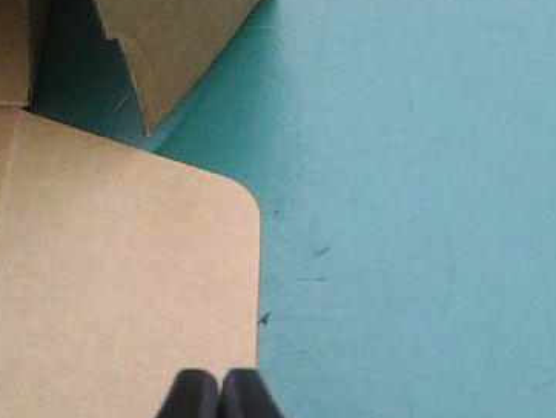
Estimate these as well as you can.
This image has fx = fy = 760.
The distance from the camera to the surface at <375, 281> is twenty-seven centimetres.
The depth of the surface at <57, 46> minus the depth of the surface at <31, 369> comes out to six centimetres.
From where the picture was taken, the surface at <25, 300> is about twenty-six centimetres away.
